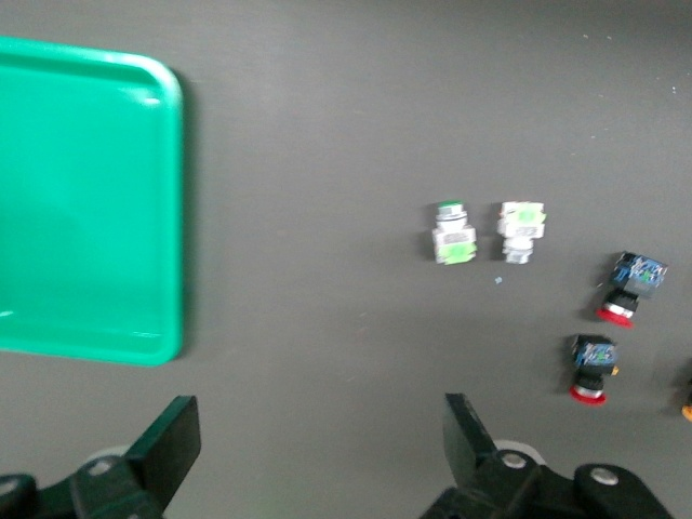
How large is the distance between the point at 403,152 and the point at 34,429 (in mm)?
583

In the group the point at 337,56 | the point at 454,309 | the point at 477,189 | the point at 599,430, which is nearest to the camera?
the point at 337,56

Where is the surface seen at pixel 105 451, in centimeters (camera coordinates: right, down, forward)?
(-32.2, 24.8, 54.9)

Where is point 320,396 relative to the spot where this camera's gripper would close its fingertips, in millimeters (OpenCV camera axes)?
(-25, 101, 354)

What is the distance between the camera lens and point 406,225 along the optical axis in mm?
457

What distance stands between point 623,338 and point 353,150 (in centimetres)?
38.1

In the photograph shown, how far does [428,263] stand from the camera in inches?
18.41

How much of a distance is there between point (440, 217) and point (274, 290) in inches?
7.95

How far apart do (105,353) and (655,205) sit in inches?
24.78

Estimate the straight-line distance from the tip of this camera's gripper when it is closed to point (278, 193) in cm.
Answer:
32.4

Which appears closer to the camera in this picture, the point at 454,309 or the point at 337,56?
the point at 337,56

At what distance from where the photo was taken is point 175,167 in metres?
0.42

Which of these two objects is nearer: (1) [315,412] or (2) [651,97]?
(2) [651,97]

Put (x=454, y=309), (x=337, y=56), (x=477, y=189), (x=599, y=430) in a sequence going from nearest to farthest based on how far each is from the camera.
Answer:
(x=337, y=56) → (x=477, y=189) → (x=454, y=309) → (x=599, y=430)

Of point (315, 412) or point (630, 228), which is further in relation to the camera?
point (315, 412)

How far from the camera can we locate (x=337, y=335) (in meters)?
0.49

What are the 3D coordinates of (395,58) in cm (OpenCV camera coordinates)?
(4.5, -20.2, 41.1)

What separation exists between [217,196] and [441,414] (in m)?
0.37

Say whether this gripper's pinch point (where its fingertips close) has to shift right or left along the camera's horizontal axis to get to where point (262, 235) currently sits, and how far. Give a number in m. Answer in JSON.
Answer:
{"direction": "left", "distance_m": 0.086}

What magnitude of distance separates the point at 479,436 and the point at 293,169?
36.9cm

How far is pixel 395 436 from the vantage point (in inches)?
20.91

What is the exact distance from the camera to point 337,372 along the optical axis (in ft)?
1.67

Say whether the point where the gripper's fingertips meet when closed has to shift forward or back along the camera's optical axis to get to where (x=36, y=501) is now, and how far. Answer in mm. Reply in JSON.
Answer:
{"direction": "back", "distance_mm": 64}

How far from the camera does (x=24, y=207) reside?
45.8 centimetres

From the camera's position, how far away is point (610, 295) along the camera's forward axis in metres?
0.46

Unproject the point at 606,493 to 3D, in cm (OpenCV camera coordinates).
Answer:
(5.6, 5.0, 9.1)

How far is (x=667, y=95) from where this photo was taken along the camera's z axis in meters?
0.41
